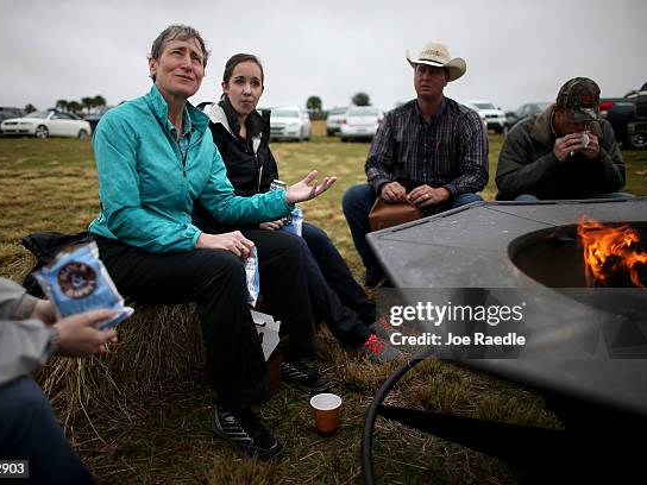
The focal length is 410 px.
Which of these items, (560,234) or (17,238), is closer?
(560,234)

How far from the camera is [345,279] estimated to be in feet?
9.11

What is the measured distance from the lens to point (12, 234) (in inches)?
160

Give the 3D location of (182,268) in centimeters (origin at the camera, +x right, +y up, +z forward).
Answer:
(-61, -11, 178)

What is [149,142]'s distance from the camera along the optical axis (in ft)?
6.26

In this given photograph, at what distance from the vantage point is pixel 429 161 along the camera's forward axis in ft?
10.9

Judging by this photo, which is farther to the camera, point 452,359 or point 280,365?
point 280,365

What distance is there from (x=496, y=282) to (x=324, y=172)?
8.51 m

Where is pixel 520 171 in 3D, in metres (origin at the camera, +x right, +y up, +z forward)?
(1.45, 0.52, 3.10)

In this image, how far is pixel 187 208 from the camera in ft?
6.96

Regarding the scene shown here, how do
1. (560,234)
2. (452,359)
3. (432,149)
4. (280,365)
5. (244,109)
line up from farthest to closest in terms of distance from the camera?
(432,149), (244,109), (280,365), (560,234), (452,359)

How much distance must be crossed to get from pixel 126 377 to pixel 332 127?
2012cm

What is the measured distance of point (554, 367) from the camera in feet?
2.90

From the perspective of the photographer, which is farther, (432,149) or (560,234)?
(432,149)

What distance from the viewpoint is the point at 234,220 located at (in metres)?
2.42

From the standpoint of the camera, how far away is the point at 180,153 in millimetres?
2066

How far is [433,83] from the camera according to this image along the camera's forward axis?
3141 mm

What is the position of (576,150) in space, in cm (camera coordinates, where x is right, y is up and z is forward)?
(171, 63, 286)

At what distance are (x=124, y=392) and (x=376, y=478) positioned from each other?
1285mm

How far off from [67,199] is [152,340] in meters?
4.86

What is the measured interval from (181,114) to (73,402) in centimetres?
150

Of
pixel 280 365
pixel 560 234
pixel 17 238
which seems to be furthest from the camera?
pixel 17 238

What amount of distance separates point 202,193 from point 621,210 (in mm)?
2128
